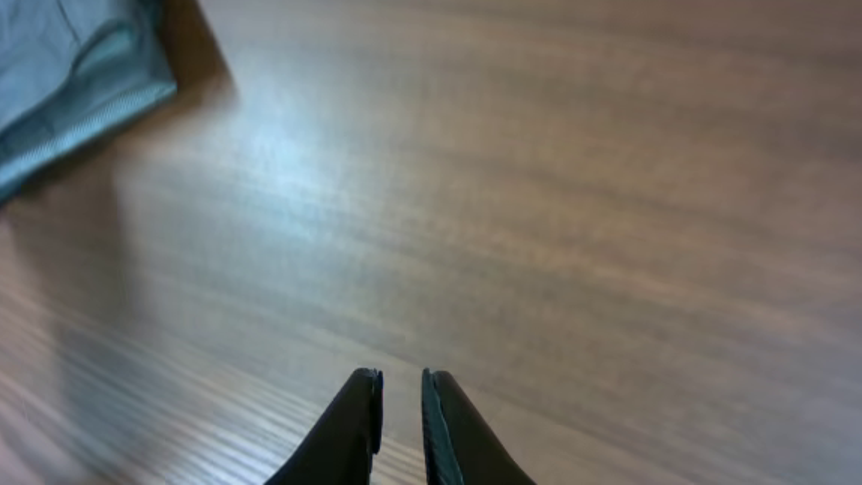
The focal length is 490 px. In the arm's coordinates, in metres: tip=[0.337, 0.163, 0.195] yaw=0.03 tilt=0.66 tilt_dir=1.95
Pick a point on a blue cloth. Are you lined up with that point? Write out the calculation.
Blue cloth: at (47, 66)
Where the gripper would land if it went straight down: (491, 334)
Gap right in the picture ≈ -0.302 m
Gap up in the picture ≈ 0.181 m
Picture right, in the arm's axes = (cos(yaw), sin(yaw)) = (cos(0.03), sin(0.03)) = (1.000, 0.030)
Picture up, in the arm's axes = (-sin(yaw), cos(yaw)) = (-0.030, 1.000)
Move = gap right × picture right + gap up × picture up = -0.302 × (1.000, 0.030) + 0.181 × (-0.030, 1.000) = (-0.307, 0.172) m
New position = tip + move = (0.337, 0.163) + (-0.307, 0.172) = (0.030, 0.335) m
Distance to move = √((-0.307)² + 0.172²) = 0.352 m
Lined up (within 0.02 m)? 0.352 ≥ 0.02, so no
